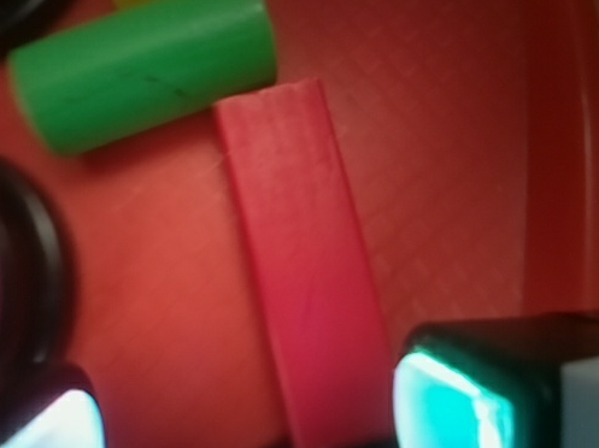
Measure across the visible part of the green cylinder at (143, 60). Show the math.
Real size ≈ 2.9 cm
Edge pixels: (126, 10), (165, 122)
Apparent size = √((165 - 126)² + (122 - 10)²) = 119 px
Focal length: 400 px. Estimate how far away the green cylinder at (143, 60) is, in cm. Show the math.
Depth = focal length · real size / apparent size = 400 · 2.9 / 119 = 9.7 cm
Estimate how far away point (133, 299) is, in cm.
11.1
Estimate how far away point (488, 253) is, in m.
0.113
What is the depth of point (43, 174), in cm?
11.3
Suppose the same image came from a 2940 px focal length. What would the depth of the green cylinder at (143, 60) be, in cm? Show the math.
Depth = focal length · real size / apparent size = 2940 · 2.9 / 119 = 71.6 cm
